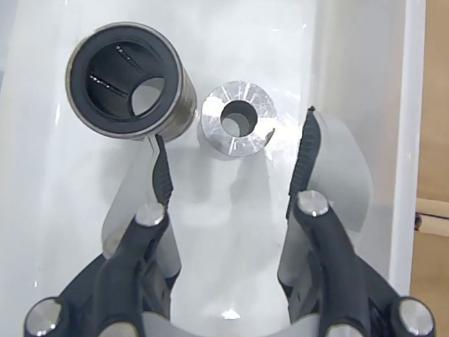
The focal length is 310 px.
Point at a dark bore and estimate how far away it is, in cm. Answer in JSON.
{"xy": [128, 83], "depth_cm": 17.0}
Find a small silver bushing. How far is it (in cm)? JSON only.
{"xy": [237, 120], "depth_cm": 16.1}
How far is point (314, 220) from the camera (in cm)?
8.5
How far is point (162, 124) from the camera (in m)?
0.135
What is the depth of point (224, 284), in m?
0.200
